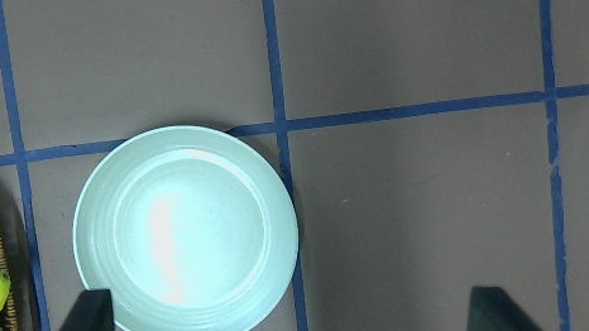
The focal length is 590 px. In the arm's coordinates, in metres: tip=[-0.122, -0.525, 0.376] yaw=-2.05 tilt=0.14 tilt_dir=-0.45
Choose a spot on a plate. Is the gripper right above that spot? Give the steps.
Plate: at (185, 225)
Where the gripper would land: (272, 174)
Error right in the picture ≈ -0.078 m
Error up in the picture ≈ -0.047 m
Picture right, in the arm's axes = (cos(yaw), sin(yaw)) = (cos(-2.05), sin(-2.05)) = (-0.461, -0.887)
Picture up, in the arm's axes = (-sin(yaw), cos(yaw)) = (0.887, -0.461)
Move = error right * picture right + error up * picture up = -0.078 * (-0.461, -0.887) + (-0.047) * (0.887, -0.461) = (-0.006, 0.091) m
Goal = tip + move = (-0.122, -0.525) + (-0.006, 0.091) = (-0.128, -0.434) m
Distance to move = sqrt((-0.006)^2 + 0.091^2) = 0.091 m
Lined up (within 0.02 m)? 0.091 >= 0.02, so no
